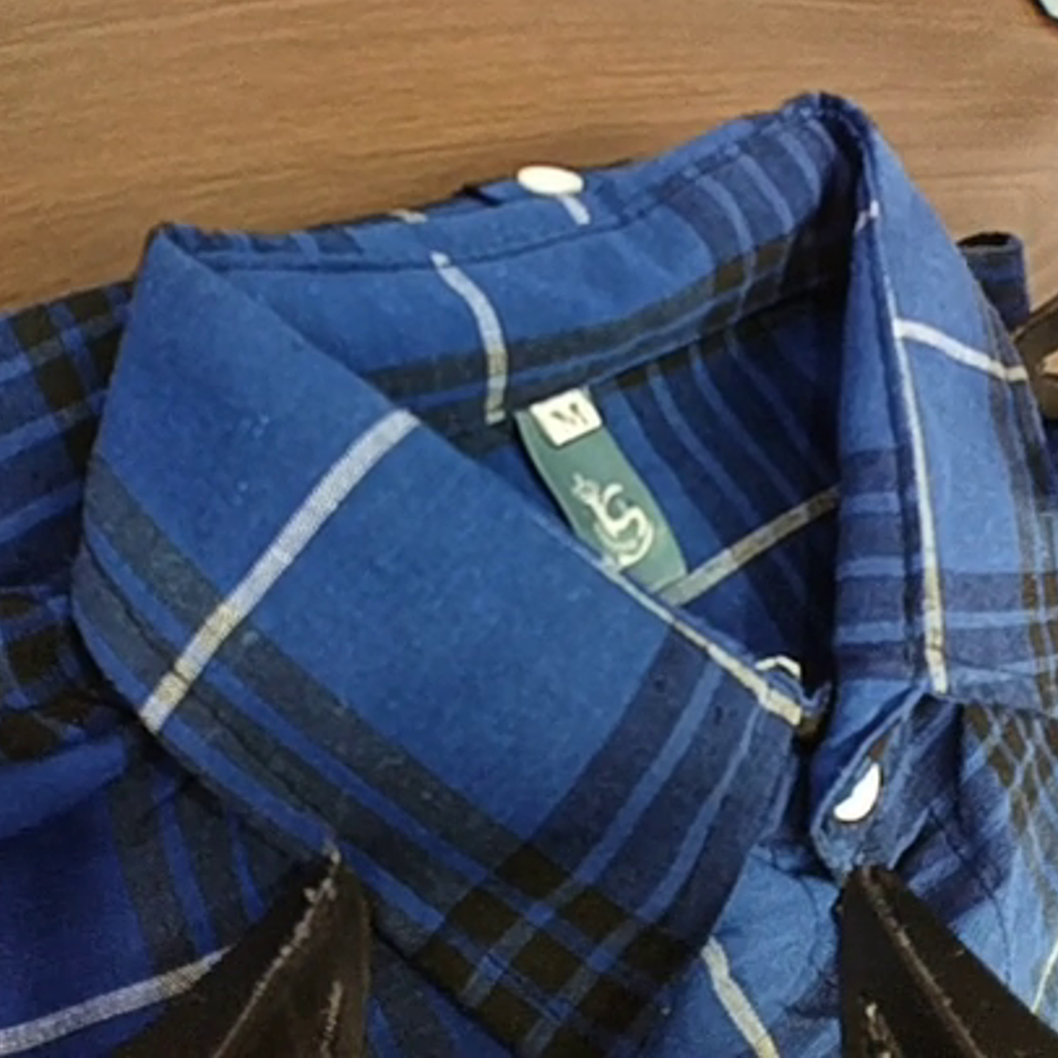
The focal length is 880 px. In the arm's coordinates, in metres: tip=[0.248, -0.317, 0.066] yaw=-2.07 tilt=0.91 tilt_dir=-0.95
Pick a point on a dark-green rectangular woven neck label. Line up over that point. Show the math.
Dark-green rectangular woven neck label: pixel (621, 519)
Where the gripper would land: (592, 910)
Offset right in the picture ≈ 0.017 m
Offset up in the picture ≈ 0.058 m
Picture right, in the arm's axes = (cos(yaw), sin(yaw)) = (cos(-2.07), sin(-2.07)) = (-0.479, -0.878)
Picture up, in the arm's axes = (-sin(yaw), cos(yaw)) = (0.878, -0.479)
Move = offset right · picture right + offset up · picture up = 0.017 · (-0.479, -0.878) + 0.058 · (0.878, -0.479) = (0.043, -0.043) m
Goal = tip + move = (0.248, -0.317) + (0.043, -0.043) = (0.291, -0.360) m
Distance to move = √(0.043² + (-0.043)²) = 0.061 m
Lined up before moving (within 0.02 m)? 0.061 ≥ 0.02, so no
